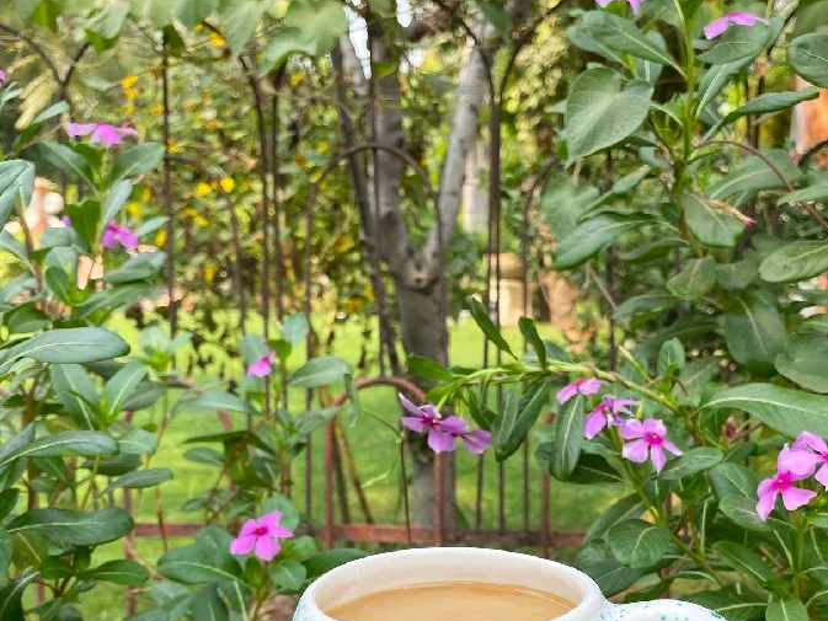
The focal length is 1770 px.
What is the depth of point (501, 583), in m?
0.512
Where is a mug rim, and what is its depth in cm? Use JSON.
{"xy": [412, 555], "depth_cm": 51.2}
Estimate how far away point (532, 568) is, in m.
0.506
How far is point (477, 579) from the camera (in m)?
0.515
